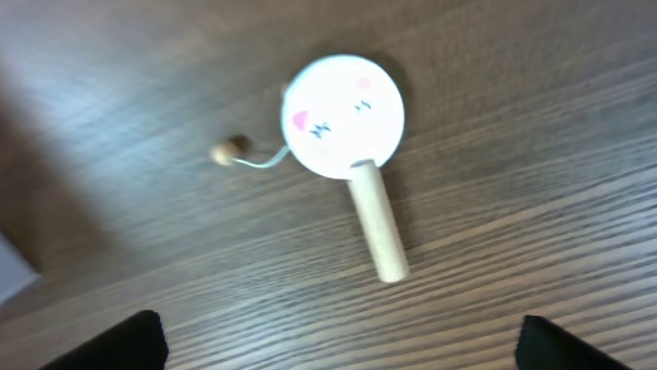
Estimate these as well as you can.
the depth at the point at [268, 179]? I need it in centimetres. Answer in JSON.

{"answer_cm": 19.7}

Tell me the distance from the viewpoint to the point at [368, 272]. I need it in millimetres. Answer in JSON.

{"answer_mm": 204}

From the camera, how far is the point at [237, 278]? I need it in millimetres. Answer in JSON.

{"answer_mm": 217}

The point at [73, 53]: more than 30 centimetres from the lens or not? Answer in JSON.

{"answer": false}

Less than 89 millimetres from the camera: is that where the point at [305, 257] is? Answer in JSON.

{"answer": false}

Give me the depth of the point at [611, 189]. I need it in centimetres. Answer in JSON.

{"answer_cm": 17.4}

